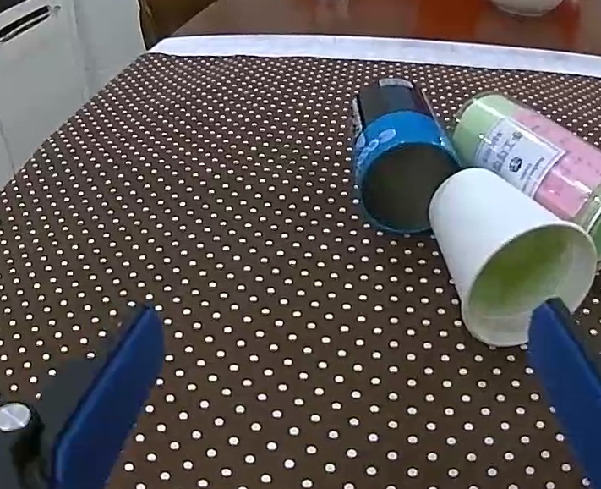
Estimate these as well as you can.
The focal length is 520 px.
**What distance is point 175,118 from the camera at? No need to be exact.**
approximately 47 cm

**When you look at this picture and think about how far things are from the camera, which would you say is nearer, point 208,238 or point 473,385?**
point 473,385

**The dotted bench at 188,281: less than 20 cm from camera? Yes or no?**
no

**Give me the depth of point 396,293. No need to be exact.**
approximately 29 cm

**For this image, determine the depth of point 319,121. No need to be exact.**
approximately 46 cm

